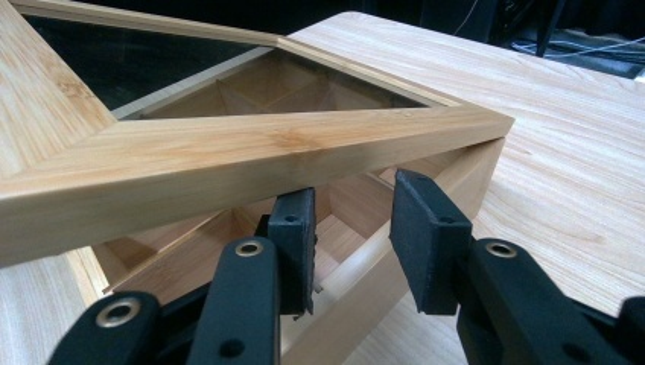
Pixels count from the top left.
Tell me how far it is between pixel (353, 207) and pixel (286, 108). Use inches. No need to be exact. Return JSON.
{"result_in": 4}

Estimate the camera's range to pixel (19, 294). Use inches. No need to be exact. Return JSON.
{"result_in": 9}

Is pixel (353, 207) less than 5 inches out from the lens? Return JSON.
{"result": false}

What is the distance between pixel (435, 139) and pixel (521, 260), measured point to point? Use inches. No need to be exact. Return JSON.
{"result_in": 3}

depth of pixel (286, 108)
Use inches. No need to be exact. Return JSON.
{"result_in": 10}

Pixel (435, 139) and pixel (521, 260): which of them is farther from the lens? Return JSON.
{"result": "pixel (435, 139)"}

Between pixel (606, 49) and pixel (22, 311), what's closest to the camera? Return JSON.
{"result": "pixel (22, 311)"}

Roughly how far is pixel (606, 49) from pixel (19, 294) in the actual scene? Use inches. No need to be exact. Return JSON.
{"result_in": 85}

